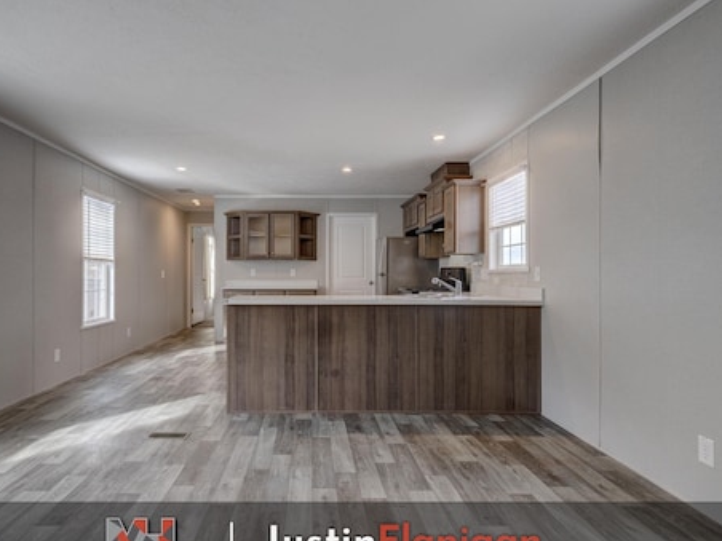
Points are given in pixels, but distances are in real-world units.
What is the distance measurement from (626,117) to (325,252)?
5.21 meters

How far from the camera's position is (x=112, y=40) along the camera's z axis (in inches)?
98.9

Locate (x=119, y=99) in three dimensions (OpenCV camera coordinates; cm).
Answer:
(-177, -124, 335)

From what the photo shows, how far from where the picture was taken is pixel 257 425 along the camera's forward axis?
3582 millimetres

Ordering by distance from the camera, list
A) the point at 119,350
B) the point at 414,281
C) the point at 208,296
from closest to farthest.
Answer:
the point at 119,350 → the point at 414,281 → the point at 208,296

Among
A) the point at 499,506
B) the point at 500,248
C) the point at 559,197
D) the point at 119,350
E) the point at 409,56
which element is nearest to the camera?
the point at 499,506

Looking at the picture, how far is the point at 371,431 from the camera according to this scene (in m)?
3.53

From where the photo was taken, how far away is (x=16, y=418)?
135 inches

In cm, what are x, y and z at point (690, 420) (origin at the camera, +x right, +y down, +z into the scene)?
(161, 74, 252)

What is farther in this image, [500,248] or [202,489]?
[500,248]

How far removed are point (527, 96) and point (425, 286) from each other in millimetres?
3984

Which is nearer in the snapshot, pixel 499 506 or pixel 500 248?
pixel 499 506

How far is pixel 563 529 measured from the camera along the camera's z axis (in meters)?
2.21

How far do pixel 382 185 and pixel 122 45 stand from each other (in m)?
4.73

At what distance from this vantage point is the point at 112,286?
582cm

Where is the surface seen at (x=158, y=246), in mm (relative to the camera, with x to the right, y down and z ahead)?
(-3337, -393, 7551)

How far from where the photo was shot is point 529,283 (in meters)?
4.26

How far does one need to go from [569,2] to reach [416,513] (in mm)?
2513

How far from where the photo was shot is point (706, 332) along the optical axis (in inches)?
95.8

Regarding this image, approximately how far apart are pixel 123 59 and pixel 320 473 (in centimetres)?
269

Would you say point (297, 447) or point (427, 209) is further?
point (427, 209)

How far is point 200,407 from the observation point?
13.0 ft

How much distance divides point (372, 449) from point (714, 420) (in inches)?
70.8
